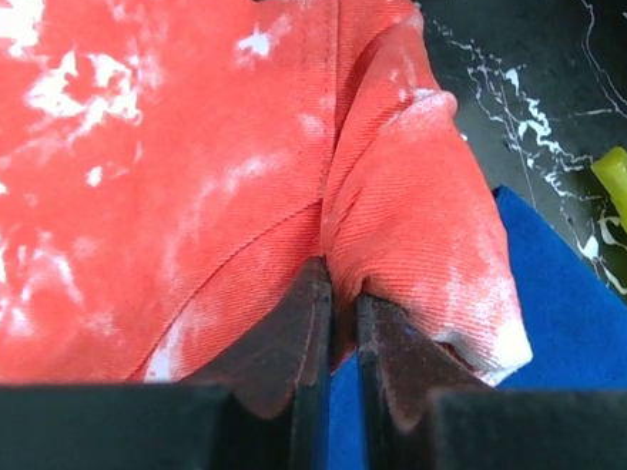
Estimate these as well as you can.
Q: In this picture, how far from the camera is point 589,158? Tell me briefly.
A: The photo places point 589,158 at a depth of 25.9 cm.
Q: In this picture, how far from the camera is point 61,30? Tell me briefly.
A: The photo places point 61,30 at a depth of 19.2 cm.
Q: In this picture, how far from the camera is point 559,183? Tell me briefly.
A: The photo places point 559,183 at a depth of 25.6 cm.
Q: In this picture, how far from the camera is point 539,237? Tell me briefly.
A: The photo places point 539,237 at a depth of 24.0 cm.
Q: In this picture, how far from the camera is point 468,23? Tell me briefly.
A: The photo places point 468,23 at a depth of 25.6 cm.
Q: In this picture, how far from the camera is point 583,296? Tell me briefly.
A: The photo places point 583,296 at a depth of 24.0 cm.
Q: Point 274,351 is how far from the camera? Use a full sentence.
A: In this image, the depth of point 274,351 is roughly 9.3 cm.
